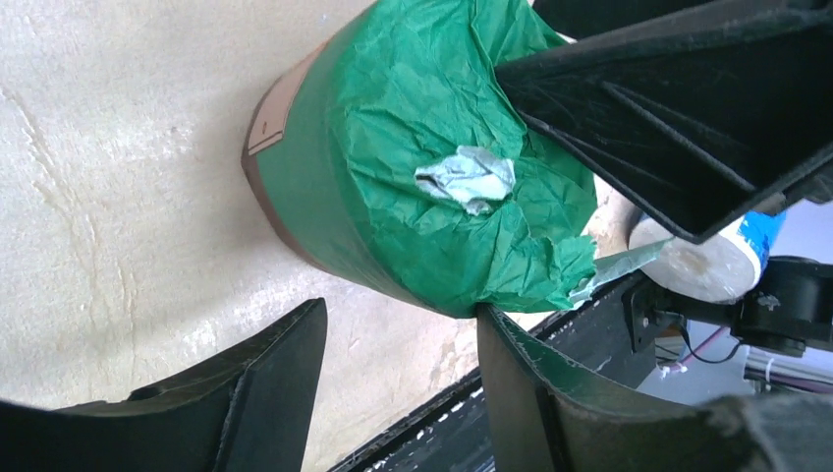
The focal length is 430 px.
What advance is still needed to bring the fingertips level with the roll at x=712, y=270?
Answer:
0.149 metres
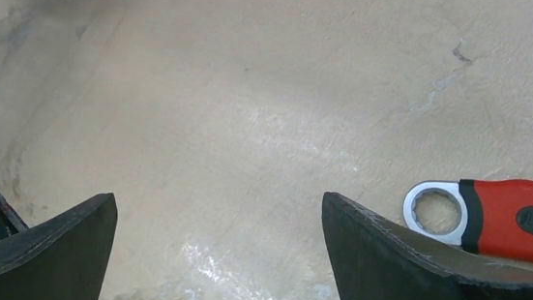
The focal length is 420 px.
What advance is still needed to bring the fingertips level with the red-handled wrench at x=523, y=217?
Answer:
0.013 metres
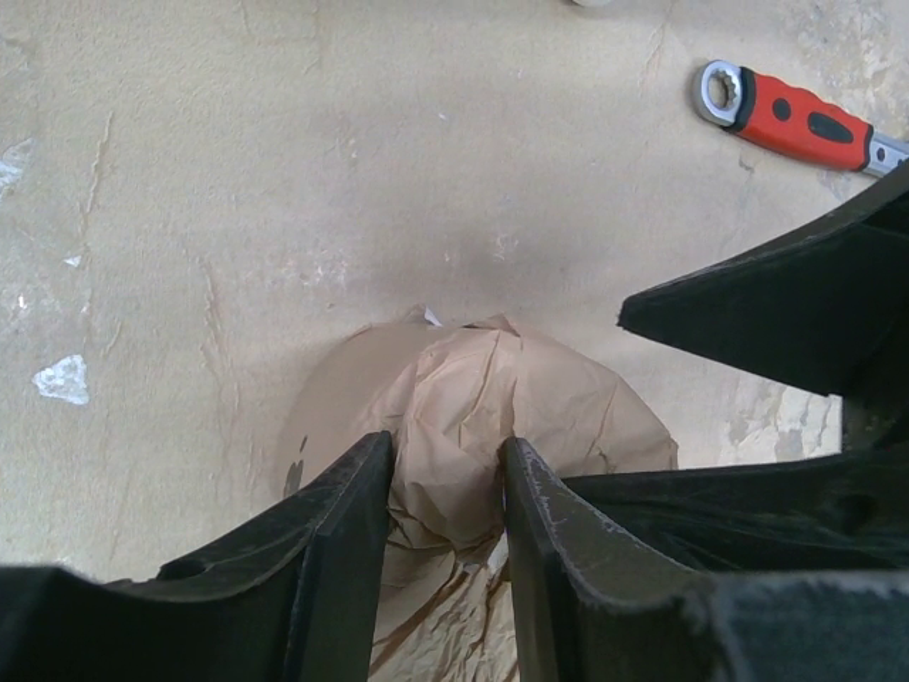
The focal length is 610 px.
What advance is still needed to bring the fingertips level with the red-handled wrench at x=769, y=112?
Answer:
0.234 metres
